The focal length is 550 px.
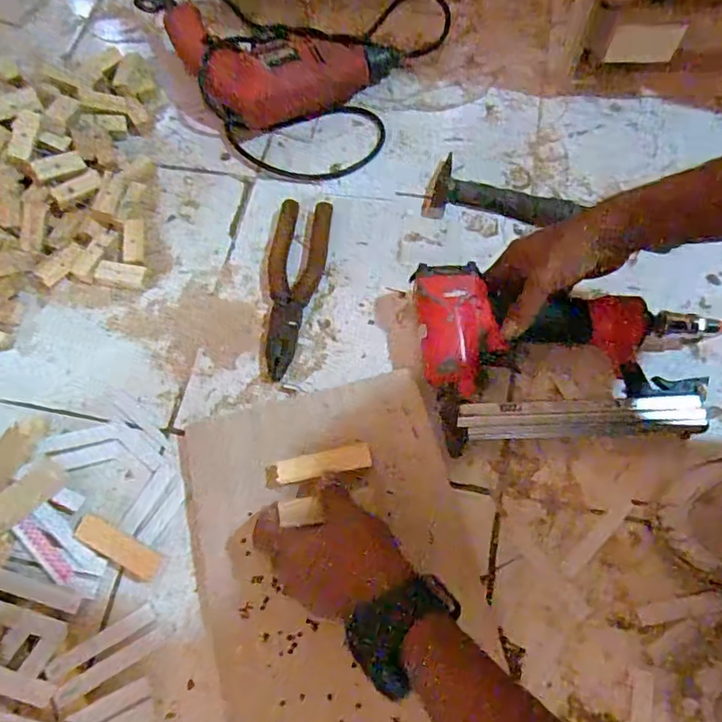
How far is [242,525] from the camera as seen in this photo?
0.455 metres

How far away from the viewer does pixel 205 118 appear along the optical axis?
0.647 metres

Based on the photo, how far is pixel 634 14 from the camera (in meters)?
0.555

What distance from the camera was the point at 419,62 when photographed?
680mm

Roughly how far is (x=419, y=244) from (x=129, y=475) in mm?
357

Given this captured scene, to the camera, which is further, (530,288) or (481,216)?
(481,216)

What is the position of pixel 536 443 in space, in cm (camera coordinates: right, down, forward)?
(15.1, 7.1, 47.6)

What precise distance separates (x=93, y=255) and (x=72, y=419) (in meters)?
0.174

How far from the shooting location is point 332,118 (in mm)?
640

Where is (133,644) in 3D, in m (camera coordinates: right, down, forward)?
(-0.179, 0.224, 0.436)

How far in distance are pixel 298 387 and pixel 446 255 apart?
8.14 inches

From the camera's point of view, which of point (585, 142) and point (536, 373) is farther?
point (585, 142)

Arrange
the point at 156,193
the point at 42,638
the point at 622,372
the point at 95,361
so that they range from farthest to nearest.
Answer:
1. the point at 156,193
2. the point at 95,361
3. the point at 622,372
4. the point at 42,638

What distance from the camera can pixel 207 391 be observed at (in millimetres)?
522

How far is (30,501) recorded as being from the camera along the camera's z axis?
0.463 m

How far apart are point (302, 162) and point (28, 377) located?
361mm

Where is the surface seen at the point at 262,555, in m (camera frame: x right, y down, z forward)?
(-0.079, 0.156, 0.441)

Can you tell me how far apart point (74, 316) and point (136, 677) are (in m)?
0.337

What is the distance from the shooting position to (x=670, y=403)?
0.464 m

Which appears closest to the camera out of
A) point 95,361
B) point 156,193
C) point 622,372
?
point 622,372

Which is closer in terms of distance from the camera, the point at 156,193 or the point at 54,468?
the point at 54,468

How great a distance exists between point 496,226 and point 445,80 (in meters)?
0.220

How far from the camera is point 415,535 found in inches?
18.05
